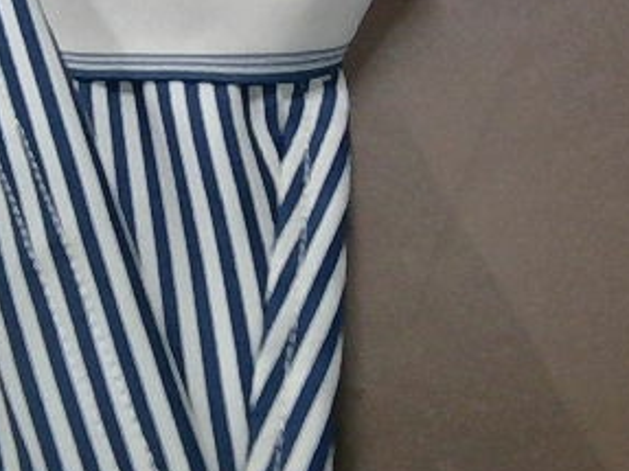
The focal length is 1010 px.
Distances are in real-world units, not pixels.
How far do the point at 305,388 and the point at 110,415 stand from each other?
0.045 metres

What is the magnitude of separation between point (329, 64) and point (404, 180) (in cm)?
3.2

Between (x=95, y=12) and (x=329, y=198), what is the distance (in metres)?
0.072

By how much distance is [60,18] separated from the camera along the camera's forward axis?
0.238 m

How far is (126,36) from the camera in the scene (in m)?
0.239

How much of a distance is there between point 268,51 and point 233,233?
44 mm

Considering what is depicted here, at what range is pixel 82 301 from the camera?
0.764 ft

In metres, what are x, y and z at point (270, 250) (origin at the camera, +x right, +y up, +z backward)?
(-0.010, -0.004, -0.242)

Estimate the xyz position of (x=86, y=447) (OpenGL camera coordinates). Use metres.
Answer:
(-0.053, -0.049, -0.233)

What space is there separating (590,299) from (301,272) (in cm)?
6.3

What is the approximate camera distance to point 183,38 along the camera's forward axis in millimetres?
239

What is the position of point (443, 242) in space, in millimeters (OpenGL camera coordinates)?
(29, -1, -238)

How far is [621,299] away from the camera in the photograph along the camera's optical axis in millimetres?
234

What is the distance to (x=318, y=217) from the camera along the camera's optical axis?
23.8 cm

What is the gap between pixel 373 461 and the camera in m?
0.239

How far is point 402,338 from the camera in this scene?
0.781ft

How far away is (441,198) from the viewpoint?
23.9 cm

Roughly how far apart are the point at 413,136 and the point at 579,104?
3.7cm
